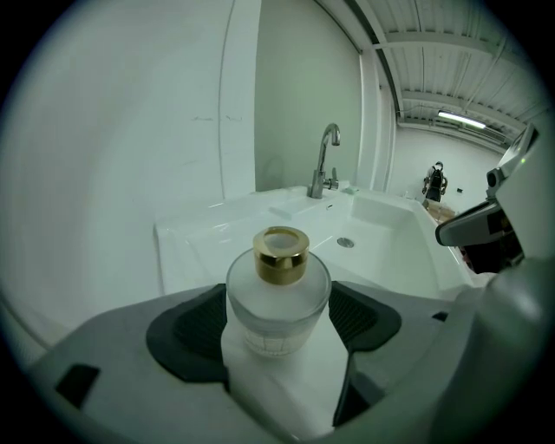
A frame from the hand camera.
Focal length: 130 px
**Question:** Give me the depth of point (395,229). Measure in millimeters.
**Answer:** 531

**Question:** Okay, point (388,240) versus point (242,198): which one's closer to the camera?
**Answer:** point (242,198)

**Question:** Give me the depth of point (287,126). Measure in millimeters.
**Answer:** 524

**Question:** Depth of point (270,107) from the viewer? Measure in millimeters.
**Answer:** 437

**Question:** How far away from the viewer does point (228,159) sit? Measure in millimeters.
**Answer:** 291

